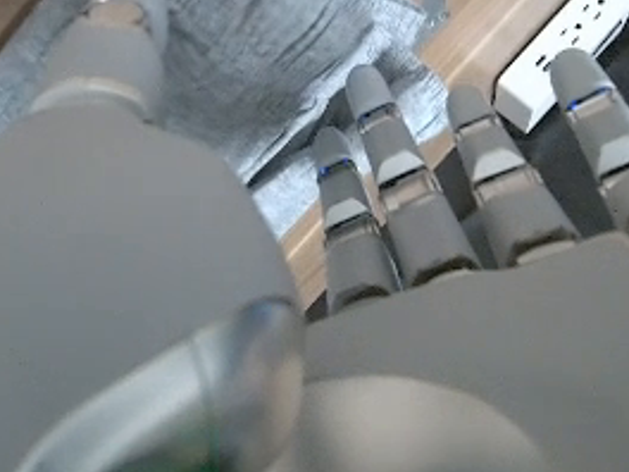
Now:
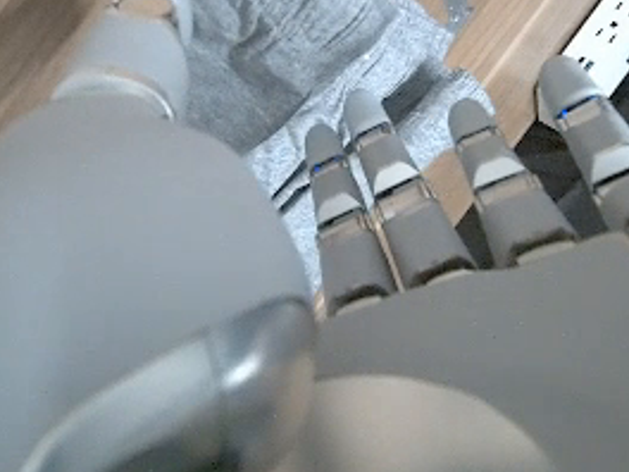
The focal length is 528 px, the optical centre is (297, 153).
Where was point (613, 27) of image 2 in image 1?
[577, 29]
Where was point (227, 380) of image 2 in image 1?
moved
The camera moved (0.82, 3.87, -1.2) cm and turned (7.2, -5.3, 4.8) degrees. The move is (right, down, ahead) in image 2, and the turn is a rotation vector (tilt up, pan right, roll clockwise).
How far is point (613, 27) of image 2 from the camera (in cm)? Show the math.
Same point in image 1: (577, 29)
Lens distortion: small, but non-square pixels can throw off triangulation
Estimated depth ~ 49.9 cm
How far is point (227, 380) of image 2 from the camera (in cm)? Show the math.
Same point in image 1: it moved, so can't triangulate
Estimated depth ~ 4.9 cm
